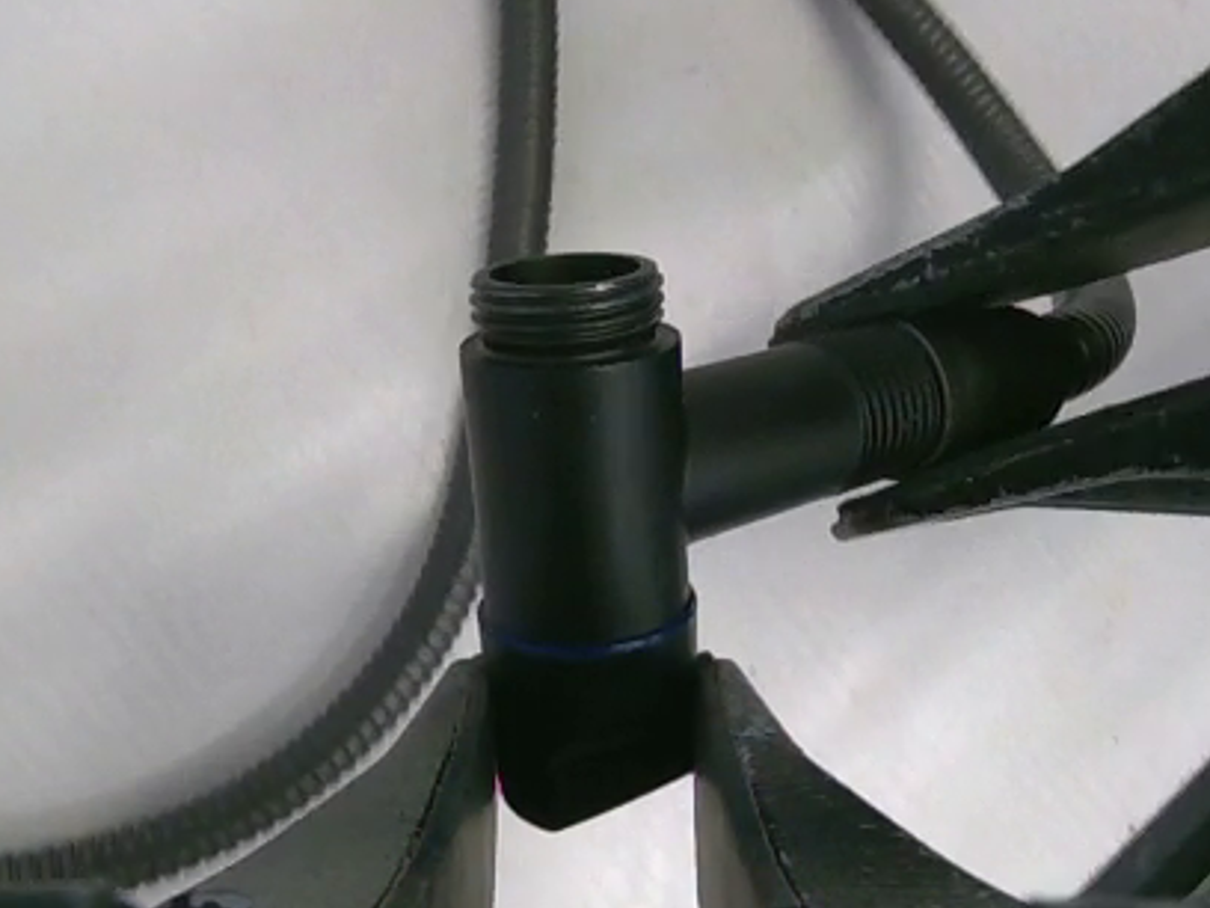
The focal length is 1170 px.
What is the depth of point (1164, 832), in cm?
30.0
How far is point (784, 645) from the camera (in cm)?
27.4
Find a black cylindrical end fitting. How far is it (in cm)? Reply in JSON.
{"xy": [573, 357], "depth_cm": 11.1}
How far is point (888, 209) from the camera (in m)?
0.289
